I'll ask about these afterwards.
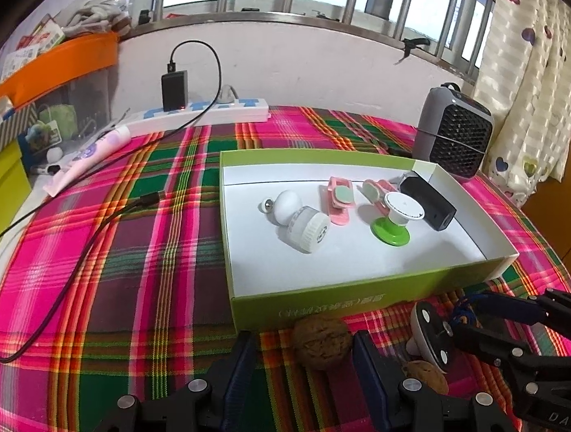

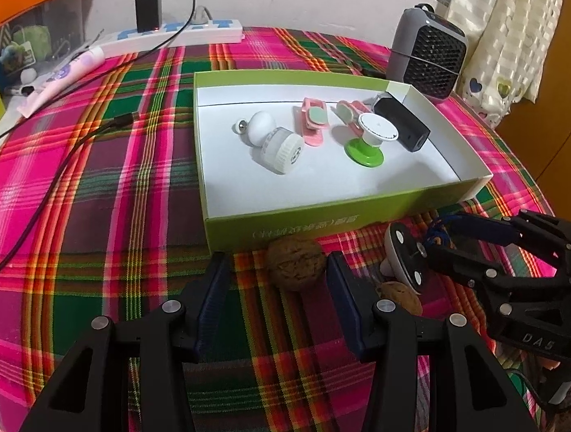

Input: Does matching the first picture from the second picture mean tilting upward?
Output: Yes.
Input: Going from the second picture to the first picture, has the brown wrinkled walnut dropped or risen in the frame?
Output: Dropped.
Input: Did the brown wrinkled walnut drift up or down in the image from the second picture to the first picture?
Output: Down.
